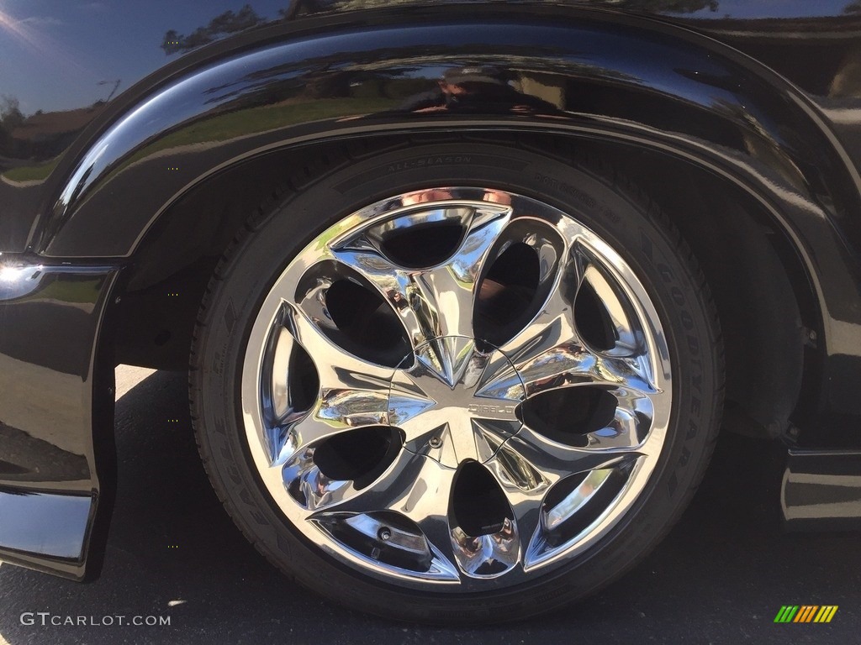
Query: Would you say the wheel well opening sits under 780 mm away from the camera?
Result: No
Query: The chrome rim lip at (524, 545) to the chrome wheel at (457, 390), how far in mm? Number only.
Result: 219
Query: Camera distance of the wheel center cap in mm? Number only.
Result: 1096
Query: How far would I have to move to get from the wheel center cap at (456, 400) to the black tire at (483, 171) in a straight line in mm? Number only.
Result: 267
